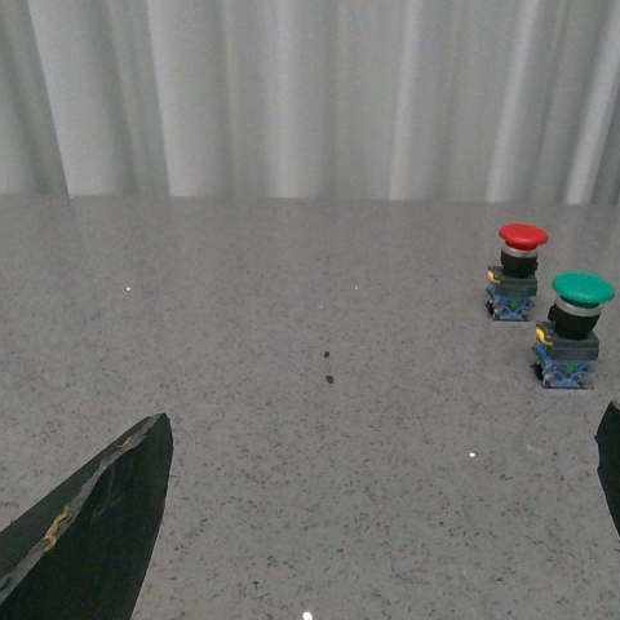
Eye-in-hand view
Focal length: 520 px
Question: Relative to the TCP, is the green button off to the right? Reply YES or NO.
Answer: YES

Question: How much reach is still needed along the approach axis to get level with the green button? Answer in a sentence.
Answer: Moving straight along its axis, the tool tip reaches the level of the green button after 213 millimetres.

